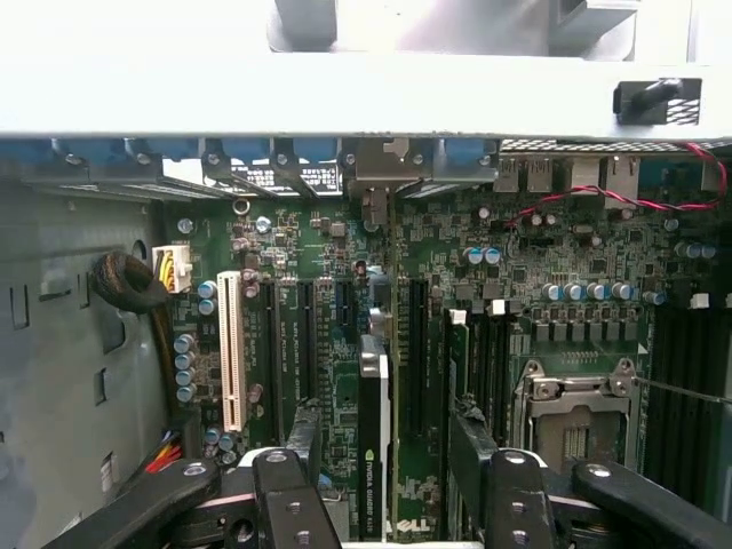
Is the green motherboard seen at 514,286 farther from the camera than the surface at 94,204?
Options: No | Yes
Yes
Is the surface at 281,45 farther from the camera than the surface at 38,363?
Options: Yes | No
Yes
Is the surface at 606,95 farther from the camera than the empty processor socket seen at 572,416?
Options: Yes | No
No
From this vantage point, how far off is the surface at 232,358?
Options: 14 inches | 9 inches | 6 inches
9 inches
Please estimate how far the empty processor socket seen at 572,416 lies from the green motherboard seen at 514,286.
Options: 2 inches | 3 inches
3 inches
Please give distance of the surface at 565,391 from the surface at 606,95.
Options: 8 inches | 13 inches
8 inches
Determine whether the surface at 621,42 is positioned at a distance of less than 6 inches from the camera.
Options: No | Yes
No
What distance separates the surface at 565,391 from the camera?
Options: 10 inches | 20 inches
10 inches
